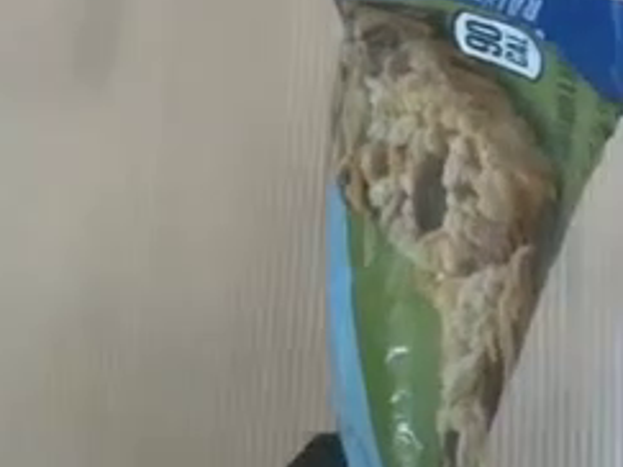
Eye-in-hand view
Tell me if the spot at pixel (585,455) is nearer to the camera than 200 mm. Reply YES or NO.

YES

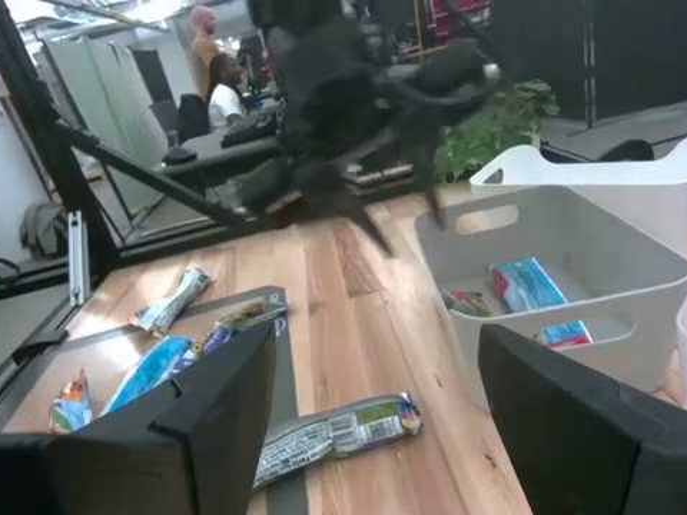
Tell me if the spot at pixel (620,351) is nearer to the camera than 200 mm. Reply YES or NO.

NO

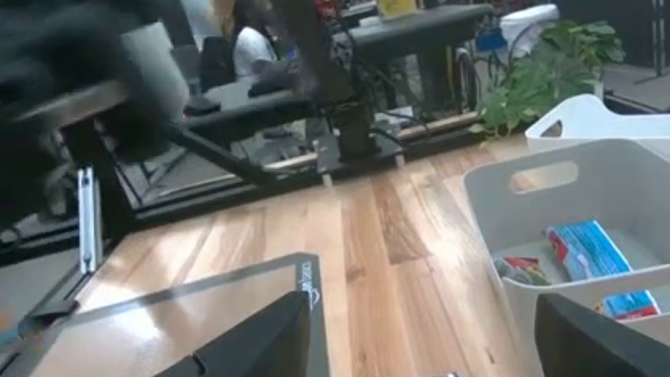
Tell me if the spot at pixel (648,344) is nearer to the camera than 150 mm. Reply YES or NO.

YES

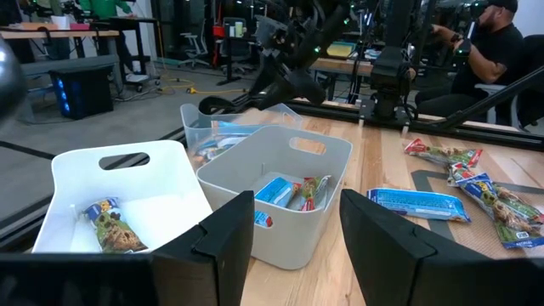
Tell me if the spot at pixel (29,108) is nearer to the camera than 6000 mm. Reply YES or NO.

YES

